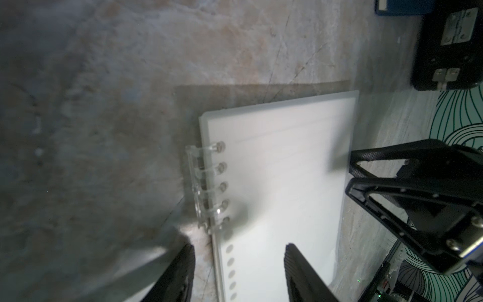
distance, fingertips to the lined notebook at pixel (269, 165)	0.050 metres
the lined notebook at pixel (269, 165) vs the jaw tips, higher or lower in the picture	higher
